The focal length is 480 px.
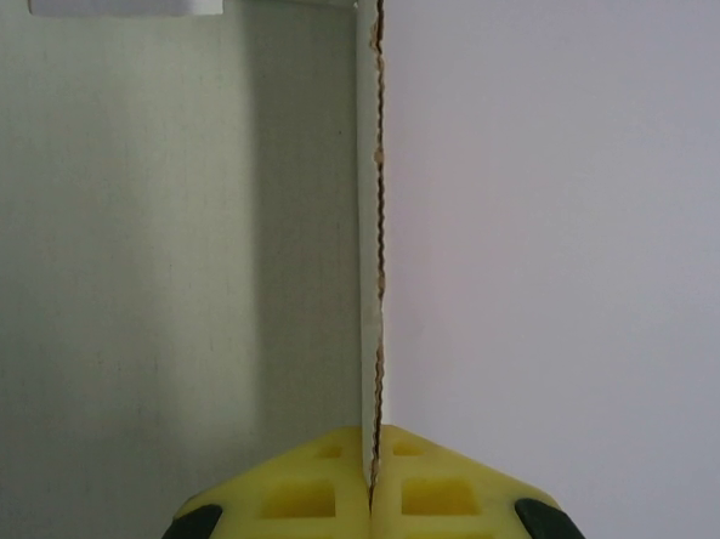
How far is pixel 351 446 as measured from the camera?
8.0cm

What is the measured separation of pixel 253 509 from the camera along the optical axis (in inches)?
2.52

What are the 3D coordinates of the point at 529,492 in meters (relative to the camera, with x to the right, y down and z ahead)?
(0.024, 0.031, 0.066)

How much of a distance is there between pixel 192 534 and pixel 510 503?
1.62 inches

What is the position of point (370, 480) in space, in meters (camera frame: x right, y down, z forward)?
(0.002, 0.030, 0.068)

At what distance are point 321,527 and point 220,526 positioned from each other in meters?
0.013

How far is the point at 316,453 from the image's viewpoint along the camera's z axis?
0.078 m

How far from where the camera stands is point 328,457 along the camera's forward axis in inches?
3.11

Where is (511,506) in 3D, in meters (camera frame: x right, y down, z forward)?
(0.020, 0.031, 0.062)

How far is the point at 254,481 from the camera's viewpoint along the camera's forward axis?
6.9 centimetres

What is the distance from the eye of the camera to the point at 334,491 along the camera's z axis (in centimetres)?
6.9

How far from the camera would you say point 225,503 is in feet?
0.212

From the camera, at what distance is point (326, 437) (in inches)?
3.35

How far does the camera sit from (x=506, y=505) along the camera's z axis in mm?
63

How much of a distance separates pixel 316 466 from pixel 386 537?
0.019 metres
